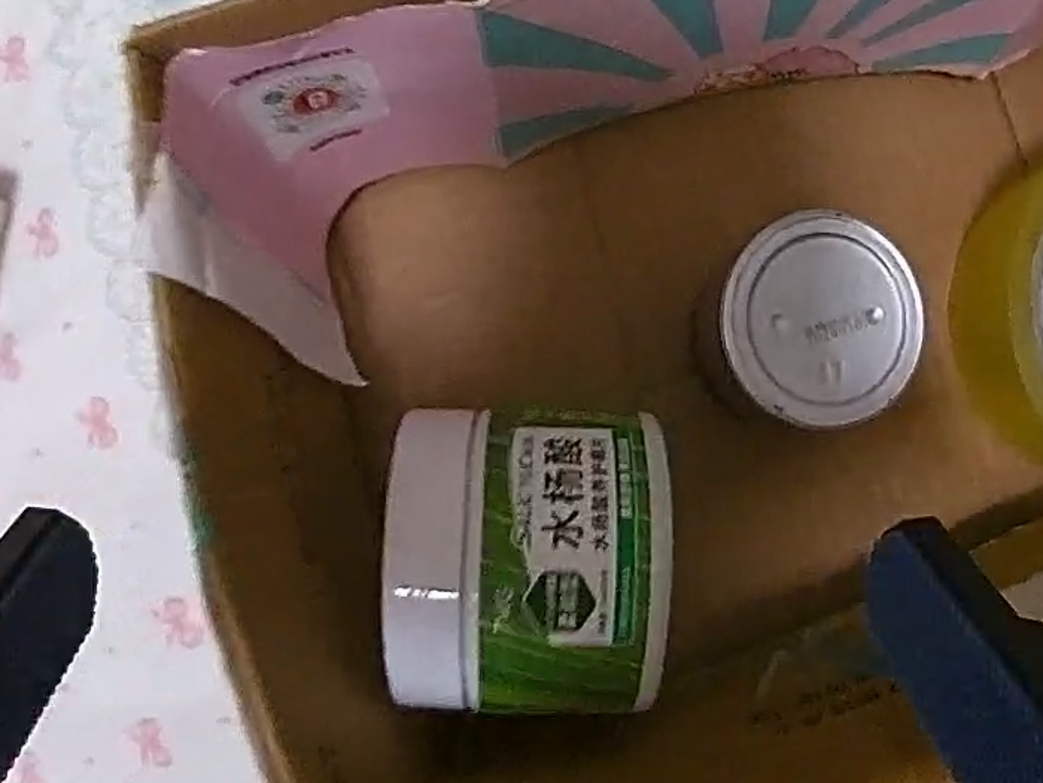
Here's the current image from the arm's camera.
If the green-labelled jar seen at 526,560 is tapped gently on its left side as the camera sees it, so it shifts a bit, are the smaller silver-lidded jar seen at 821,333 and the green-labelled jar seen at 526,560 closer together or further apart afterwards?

closer together

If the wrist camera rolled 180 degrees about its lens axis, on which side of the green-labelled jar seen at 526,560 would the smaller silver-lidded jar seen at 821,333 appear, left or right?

left

